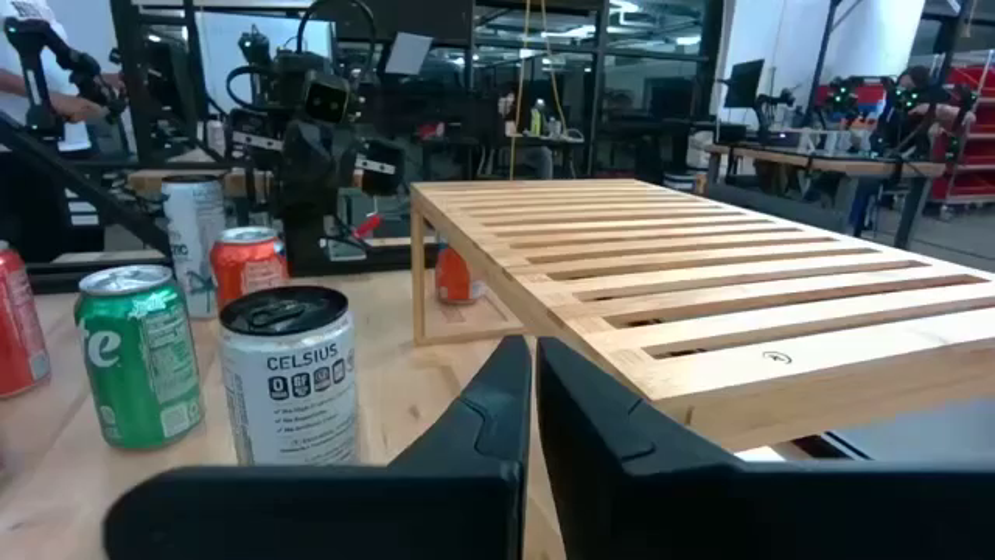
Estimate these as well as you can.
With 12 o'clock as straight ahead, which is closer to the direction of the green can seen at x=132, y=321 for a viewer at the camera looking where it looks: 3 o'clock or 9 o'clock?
9 o'clock
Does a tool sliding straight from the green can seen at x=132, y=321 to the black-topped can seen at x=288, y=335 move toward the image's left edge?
no
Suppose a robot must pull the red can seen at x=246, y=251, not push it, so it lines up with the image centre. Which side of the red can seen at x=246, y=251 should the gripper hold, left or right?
right
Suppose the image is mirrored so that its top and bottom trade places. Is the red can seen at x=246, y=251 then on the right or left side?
left
